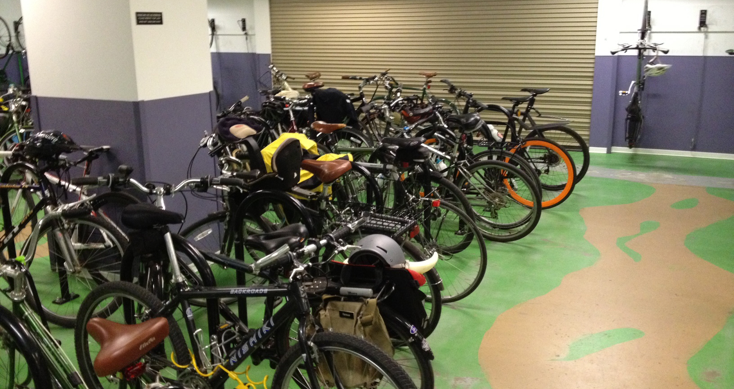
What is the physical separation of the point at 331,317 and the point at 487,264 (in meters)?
2.33

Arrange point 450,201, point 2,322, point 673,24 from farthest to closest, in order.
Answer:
point 673,24 → point 450,201 → point 2,322

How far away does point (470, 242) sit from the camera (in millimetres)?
3926

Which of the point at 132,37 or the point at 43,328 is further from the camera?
the point at 132,37

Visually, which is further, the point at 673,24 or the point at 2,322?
the point at 673,24

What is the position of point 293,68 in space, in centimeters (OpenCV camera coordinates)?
(-121, -208, 1005)

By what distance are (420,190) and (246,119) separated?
4.33 feet

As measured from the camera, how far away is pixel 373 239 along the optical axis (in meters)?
2.45

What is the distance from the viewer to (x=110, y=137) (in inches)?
146

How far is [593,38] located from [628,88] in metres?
0.78

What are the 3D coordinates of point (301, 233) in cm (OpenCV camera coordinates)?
(-25, 15, 233)

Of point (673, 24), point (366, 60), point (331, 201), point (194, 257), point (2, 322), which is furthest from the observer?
point (366, 60)

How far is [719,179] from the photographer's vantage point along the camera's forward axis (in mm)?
6547

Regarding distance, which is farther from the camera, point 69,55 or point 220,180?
point 69,55

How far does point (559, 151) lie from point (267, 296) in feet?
13.1

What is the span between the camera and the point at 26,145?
3365 millimetres

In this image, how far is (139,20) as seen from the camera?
11.5 feet

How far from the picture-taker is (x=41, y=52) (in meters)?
3.80

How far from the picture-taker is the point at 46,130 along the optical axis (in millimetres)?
3635

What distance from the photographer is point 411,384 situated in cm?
198

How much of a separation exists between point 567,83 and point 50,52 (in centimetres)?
635

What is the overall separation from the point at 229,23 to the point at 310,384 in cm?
903

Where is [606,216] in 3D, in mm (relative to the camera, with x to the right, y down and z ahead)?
(2130, 194, 5410)
